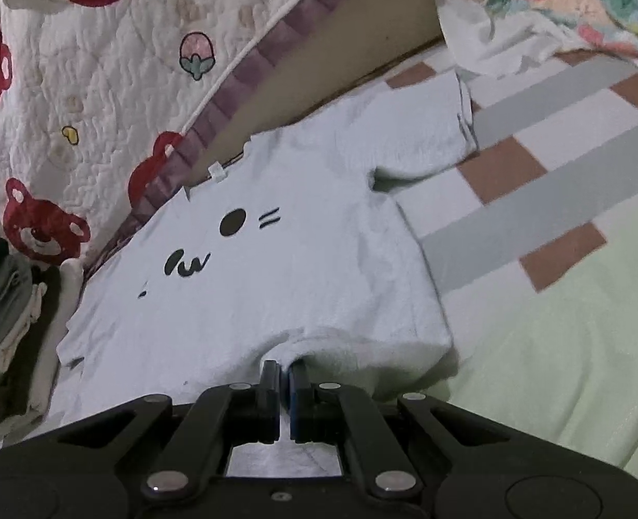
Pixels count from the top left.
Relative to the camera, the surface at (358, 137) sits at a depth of 46.3 centimetres.
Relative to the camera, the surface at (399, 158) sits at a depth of 39.5 centimetres.
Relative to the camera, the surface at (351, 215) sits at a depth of 38.0 centimetres.
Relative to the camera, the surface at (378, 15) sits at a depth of 50.9 centimetres.
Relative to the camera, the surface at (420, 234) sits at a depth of 32.3 centimetres.
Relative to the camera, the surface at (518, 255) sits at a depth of 25.7 centimetres.
